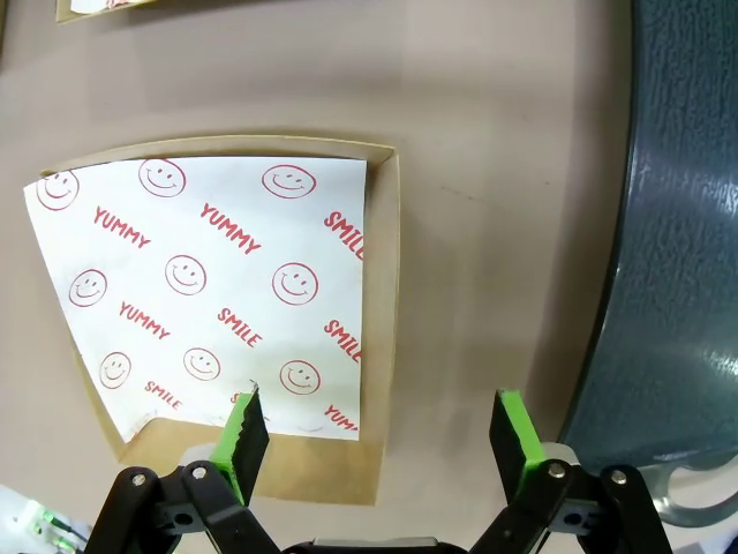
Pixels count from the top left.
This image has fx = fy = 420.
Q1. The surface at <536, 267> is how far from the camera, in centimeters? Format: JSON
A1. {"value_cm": 15.3}

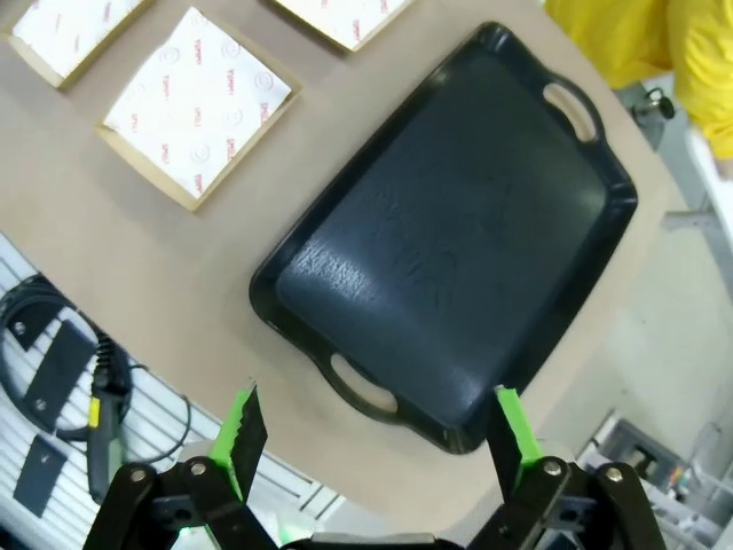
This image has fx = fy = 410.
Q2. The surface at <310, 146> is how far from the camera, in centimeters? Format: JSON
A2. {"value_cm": 36.1}

